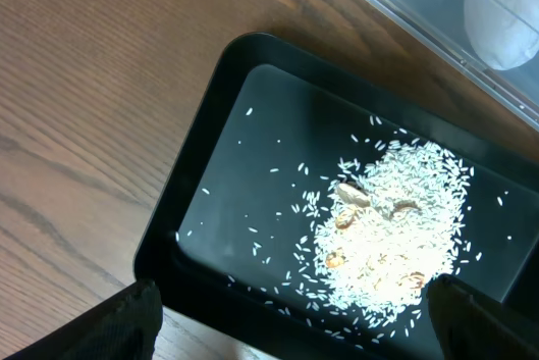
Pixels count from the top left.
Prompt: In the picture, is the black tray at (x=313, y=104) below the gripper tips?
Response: No.

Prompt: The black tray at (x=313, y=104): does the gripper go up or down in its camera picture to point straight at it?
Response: Seen from the hand camera, aiming at the black tray calls for a shift up.

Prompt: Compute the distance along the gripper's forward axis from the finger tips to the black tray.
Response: To be level with the black tray, the gripper must still advance 16.8cm.

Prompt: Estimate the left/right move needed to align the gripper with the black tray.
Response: The lateral offset of the black tray from the gripper fingertips is 1.6cm to the right.

